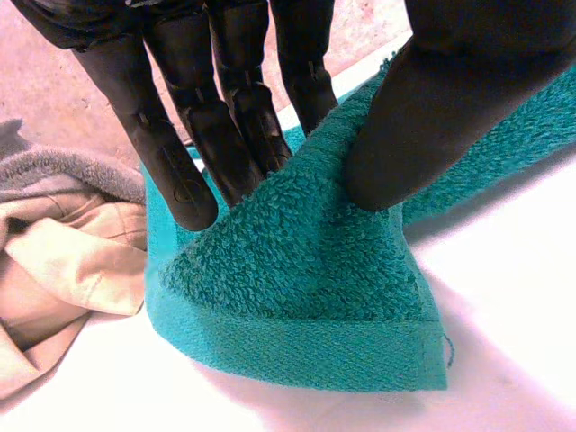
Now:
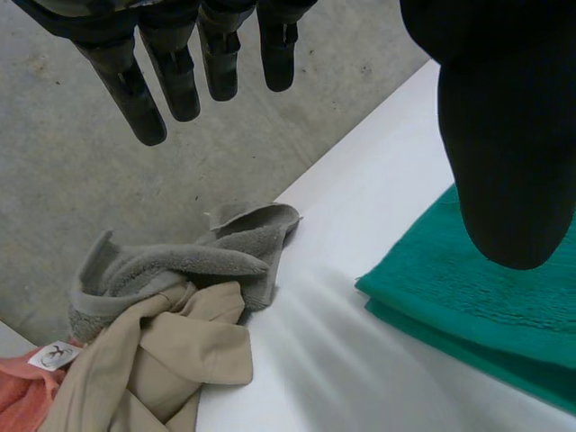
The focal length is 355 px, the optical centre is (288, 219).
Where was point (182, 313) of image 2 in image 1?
[72, 224]
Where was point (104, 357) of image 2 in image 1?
out of view
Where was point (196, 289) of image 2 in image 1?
[102, 202]
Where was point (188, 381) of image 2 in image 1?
[63, 302]
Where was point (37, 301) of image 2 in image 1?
out of view
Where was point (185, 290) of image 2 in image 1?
[87, 201]
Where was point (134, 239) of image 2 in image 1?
hidden
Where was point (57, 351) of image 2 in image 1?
out of view
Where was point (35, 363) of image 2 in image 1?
out of view
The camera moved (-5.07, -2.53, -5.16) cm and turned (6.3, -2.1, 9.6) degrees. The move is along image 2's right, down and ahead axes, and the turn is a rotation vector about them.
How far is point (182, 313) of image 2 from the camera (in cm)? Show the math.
Match in image 1: (72, 224)
Lens distortion: small
Corrected for the turn = (72, 224) rotated by (-6.3, 2.1, -9.6) degrees = (94, 297)
Disparity in x = 94 - 182 = -88 px
Pixels from centre = 94 - 288 = -194 px
Depth = (focal length × move right - pixels from centre × move ahead) / disparity = (355 × (-5.07) - (-194) × (-5.16)) / (-88) = (-1799.85 - 1001.04) / (-88) = -2800.89 / (-88) = 31.8 cm
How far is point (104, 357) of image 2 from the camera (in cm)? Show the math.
Match in image 1: out of view, so can't triangulate
Depth by eye ≈ 26.4 cm
